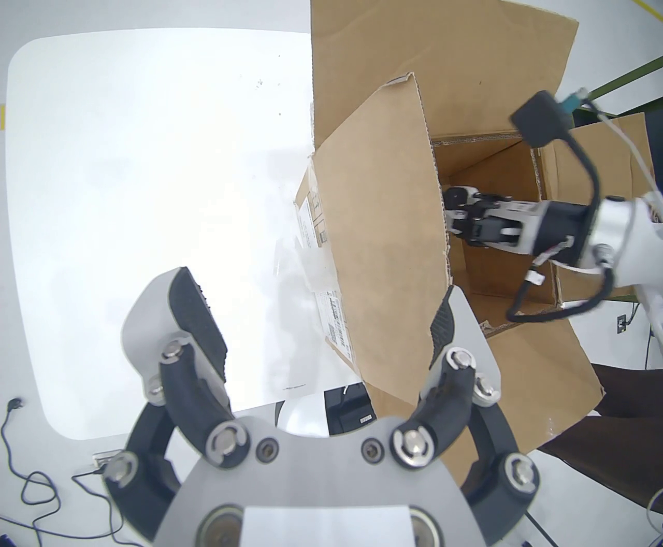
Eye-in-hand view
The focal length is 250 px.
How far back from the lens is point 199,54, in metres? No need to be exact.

Approximately 0.36 metres

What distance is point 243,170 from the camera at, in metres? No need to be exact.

Approximately 0.38 metres

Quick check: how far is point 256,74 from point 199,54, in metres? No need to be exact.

Approximately 0.09 metres

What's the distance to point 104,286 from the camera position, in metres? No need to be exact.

Approximately 0.34 metres

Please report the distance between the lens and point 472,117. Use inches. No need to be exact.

Approximately 10 inches

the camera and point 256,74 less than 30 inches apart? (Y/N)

Y

